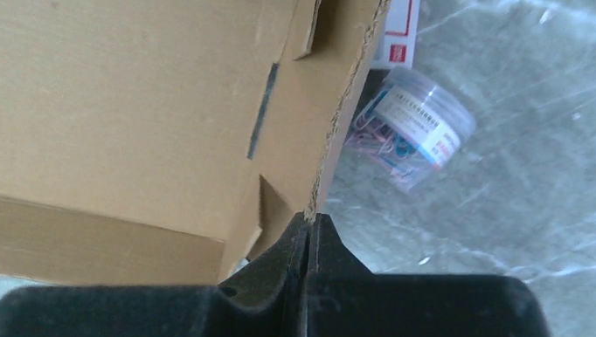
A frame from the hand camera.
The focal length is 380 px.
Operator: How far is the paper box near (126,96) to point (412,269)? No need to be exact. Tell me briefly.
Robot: ~0.22 metres
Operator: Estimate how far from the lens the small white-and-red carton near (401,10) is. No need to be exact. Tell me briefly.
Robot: Close to 0.21 metres.
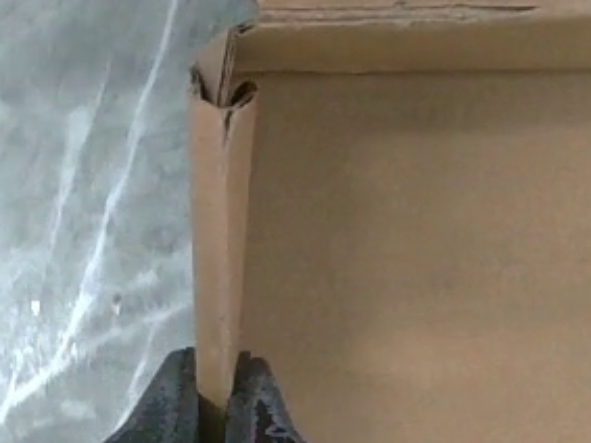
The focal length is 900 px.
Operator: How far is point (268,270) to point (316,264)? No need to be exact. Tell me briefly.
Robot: ~0.01 metres
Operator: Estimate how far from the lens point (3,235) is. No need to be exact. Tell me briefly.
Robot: Close to 0.22 metres.
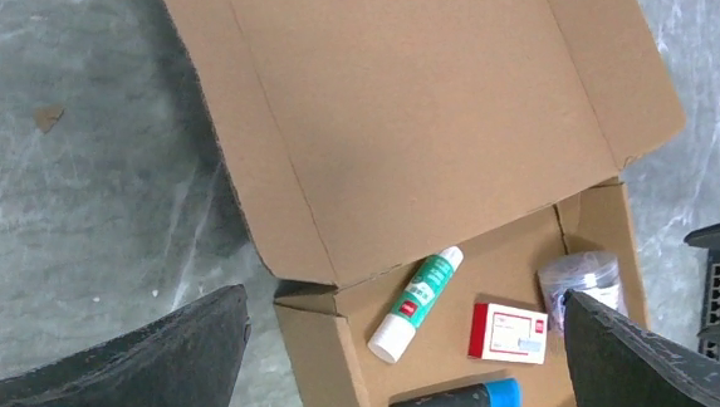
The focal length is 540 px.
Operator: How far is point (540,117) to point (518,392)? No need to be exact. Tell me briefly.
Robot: ~0.19 metres
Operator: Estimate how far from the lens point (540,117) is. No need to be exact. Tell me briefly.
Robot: Close to 0.35 metres.
